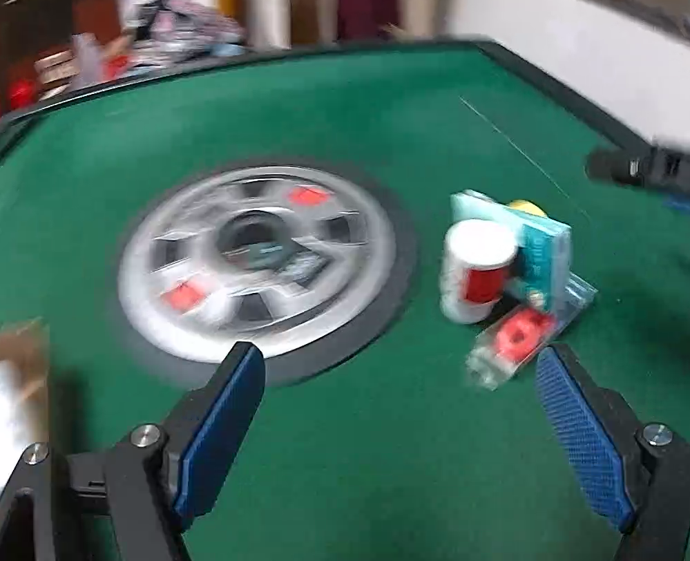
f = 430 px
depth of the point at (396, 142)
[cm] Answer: 39.4 cm.
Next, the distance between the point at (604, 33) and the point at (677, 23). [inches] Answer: 11.5 in.
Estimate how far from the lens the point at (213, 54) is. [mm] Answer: 1602 mm.
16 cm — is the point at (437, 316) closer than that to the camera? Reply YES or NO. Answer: NO.
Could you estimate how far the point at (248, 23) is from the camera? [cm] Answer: 184.1 cm.
